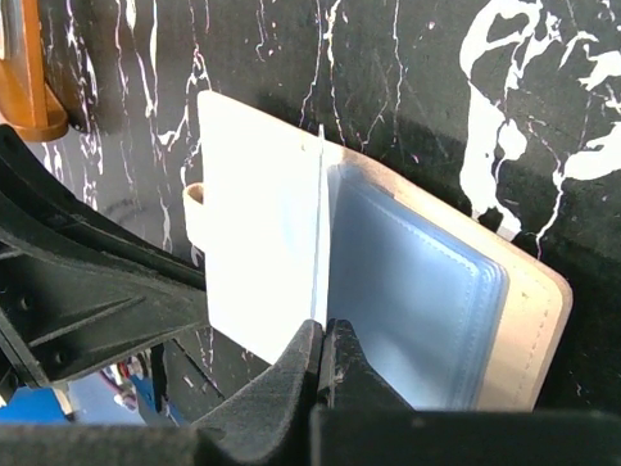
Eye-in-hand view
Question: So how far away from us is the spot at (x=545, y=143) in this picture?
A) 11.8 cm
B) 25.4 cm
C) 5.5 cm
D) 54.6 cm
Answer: A

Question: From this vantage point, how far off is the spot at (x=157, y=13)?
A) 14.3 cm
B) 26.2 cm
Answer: B

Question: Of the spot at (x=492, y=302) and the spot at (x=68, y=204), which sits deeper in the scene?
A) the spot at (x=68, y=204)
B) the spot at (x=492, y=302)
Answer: A

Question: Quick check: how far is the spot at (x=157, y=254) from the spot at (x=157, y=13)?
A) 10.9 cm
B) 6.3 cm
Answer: A

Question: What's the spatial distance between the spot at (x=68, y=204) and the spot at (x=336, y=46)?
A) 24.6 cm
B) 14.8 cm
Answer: B

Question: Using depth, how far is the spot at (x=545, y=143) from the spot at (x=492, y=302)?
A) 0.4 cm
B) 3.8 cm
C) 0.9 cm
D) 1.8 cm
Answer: B

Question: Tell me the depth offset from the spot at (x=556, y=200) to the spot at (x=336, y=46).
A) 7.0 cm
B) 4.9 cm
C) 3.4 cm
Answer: B

